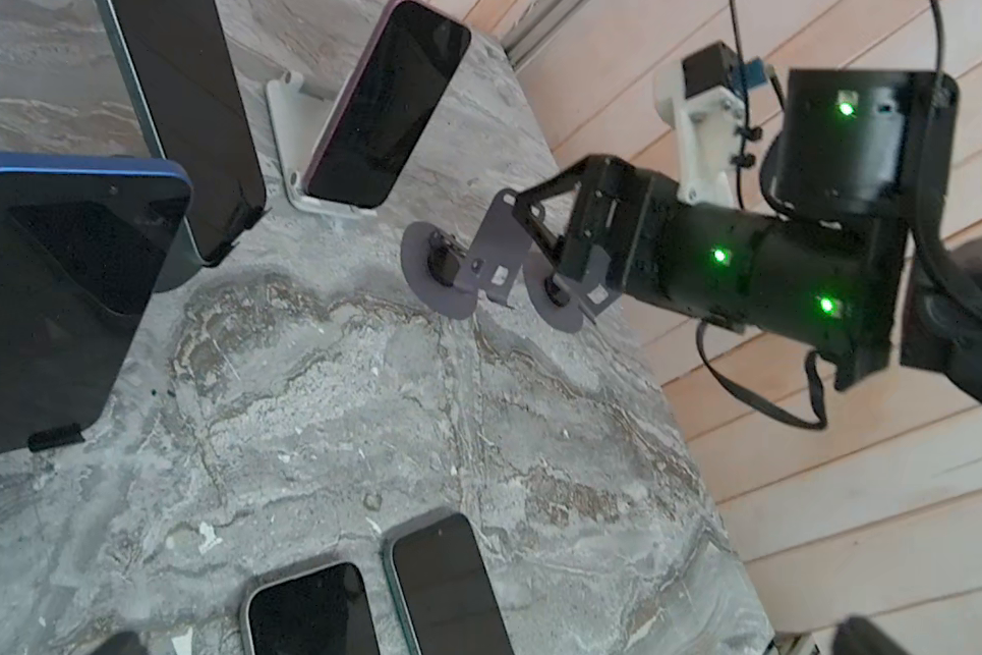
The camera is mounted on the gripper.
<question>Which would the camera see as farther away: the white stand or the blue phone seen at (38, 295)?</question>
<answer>The farther one is the white stand.</answer>
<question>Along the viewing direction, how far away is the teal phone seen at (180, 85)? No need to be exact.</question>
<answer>I'd estimate 33 cm.</answer>
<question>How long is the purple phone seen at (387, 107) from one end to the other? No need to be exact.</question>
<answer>15 cm.</answer>
